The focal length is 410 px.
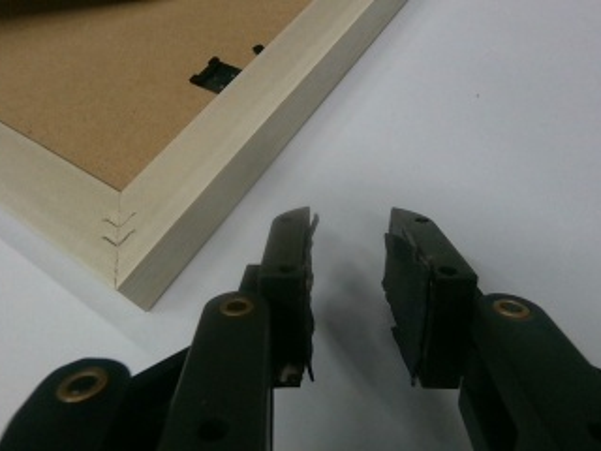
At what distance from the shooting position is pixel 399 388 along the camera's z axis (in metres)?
0.103

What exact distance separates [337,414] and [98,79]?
154mm

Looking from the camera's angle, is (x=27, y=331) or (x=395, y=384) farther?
(x=27, y=331)

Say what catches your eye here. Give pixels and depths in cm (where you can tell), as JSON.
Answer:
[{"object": "mitred corner joint", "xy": [119, 233], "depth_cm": 11.7}, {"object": "small black hanger clip", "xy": [218, 74]}]

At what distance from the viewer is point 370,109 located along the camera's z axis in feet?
0.502

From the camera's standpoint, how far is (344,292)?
118 mm

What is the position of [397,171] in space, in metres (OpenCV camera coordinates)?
(0.033, -0.018, 0.137)

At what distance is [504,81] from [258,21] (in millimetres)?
107

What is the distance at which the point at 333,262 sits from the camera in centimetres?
12.3

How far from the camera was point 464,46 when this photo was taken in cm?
16.5

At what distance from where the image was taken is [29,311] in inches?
5.04

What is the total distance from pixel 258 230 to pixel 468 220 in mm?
66

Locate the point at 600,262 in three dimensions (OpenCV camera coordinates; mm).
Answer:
(84, 10, 112)

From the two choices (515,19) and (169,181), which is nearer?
(169,181)

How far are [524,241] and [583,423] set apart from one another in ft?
0.264

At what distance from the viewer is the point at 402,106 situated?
5.99 inches

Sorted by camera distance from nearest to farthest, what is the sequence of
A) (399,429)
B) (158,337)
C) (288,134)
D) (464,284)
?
(464,284) → (399,429) → (158,337) → (288,134)

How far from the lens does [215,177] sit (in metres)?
0.124
